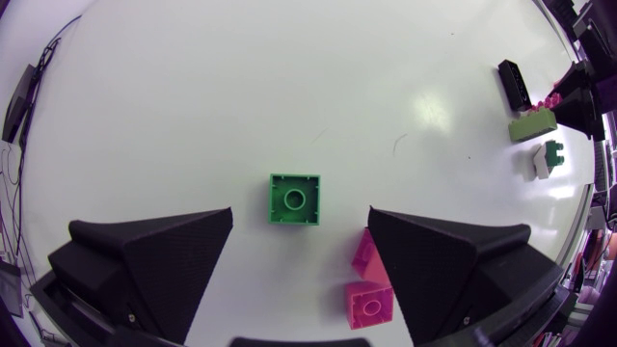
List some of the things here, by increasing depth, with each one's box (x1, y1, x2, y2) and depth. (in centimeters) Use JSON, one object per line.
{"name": "pink toy block", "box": [352, 228, 390, 284], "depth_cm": 12.1}
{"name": "pink toy block", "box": [345, 281, 394, 330], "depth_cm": 12.3}
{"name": "green toy block", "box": [269, 174, 320, 226], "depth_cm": 13.8}

